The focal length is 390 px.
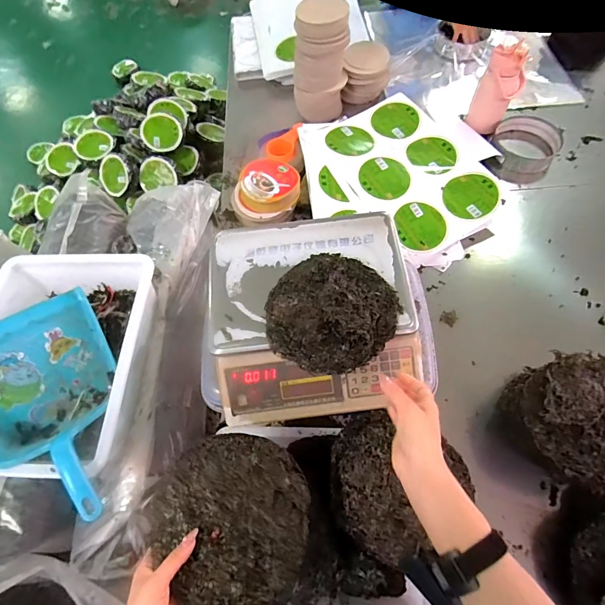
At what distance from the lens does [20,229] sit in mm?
1650

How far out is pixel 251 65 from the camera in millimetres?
1263

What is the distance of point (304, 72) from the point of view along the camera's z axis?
1069 mm

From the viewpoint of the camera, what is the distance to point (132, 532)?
0.579m

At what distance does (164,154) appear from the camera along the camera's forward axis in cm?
141.9

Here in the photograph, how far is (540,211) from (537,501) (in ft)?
2.295

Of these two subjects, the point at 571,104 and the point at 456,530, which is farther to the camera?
the point at 571,104

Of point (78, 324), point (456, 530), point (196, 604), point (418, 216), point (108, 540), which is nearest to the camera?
point (456, 530)

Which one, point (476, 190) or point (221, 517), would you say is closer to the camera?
point (221, 517)

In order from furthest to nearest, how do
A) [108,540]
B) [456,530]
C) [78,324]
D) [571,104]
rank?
1. [571,104]
2. [78,324]
3. [108,540]
4. [456,530]

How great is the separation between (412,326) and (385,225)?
0.184 metres

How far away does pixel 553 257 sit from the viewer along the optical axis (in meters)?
0.945

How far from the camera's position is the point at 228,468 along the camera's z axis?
50.6 centimetres

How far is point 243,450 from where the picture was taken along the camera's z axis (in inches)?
20.60

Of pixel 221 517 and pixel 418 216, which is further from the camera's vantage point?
pixel 418 216

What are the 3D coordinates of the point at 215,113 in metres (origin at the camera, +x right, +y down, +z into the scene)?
(-0.406, -0.884, 1.804)

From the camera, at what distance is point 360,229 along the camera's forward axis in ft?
2.159

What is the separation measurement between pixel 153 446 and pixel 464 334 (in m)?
0.678

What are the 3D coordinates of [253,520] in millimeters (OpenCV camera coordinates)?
(-62, 274, 487)

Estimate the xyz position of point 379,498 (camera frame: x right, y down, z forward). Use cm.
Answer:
(11.4, 29.1, 57.6)

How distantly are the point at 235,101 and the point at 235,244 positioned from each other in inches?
33.71

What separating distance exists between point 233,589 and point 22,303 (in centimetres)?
57.5

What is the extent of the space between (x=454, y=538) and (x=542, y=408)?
0.372 m
